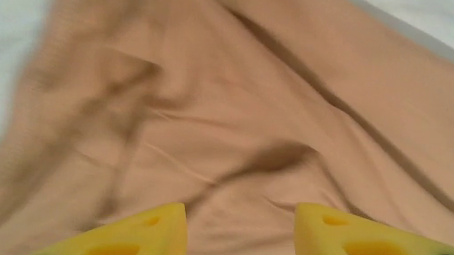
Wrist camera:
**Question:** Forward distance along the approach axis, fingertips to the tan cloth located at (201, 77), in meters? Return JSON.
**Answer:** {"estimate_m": 0.098}

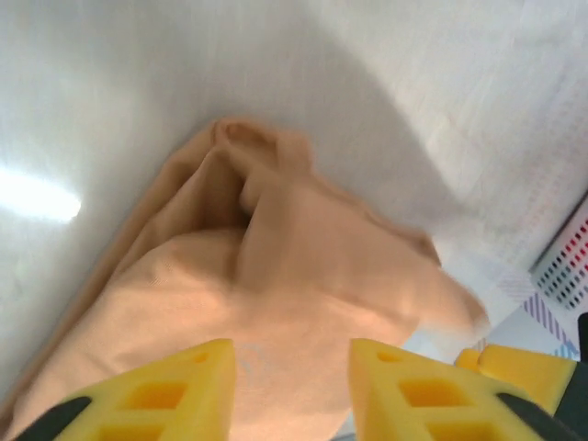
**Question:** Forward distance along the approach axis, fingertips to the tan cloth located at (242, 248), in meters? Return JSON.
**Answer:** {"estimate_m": 0.055}

